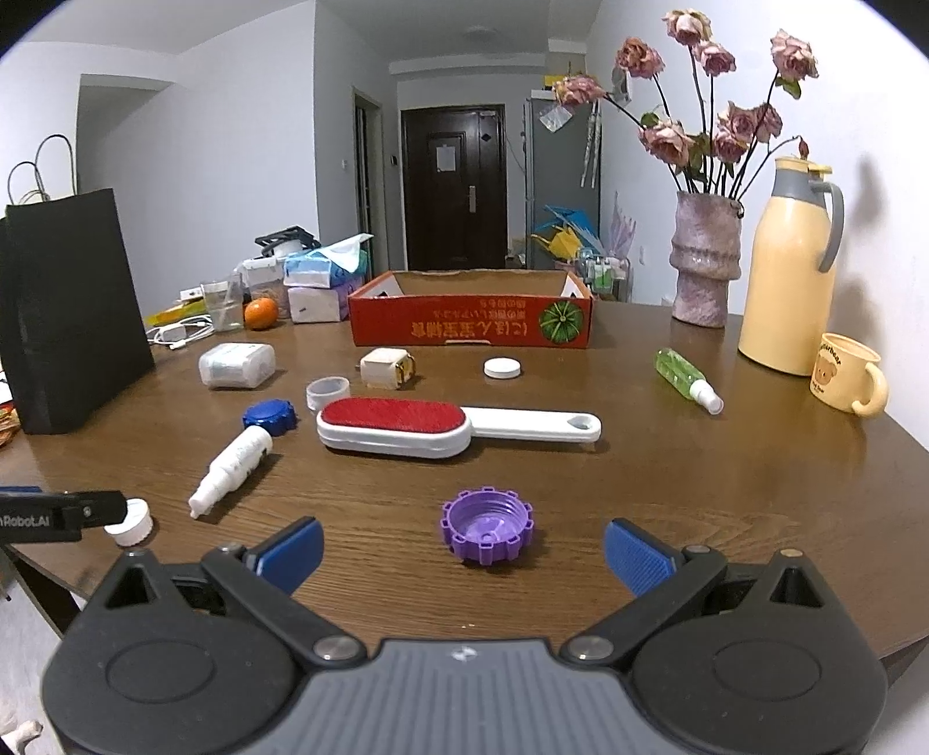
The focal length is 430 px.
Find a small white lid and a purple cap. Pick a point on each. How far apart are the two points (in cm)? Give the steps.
Small white lid: pixel (501, 368), depth ≈ 47.5 cm
Purple cap: pixel (485, 525), depth ≈ 25.4 cm
Difference in the image plane ≈ 12.3 cm
Depth difference = 47.5 − 25.4 = 22.1 cm
Straight-line distance = √(difference in the image plane² + depth difference²) = √(12.3² + 22.1²) = 25.3 cm
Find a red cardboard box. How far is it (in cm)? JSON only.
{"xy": [498, 308], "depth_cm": 54.1}
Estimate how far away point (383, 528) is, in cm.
27.0
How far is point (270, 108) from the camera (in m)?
2.236
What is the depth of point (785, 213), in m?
0.418
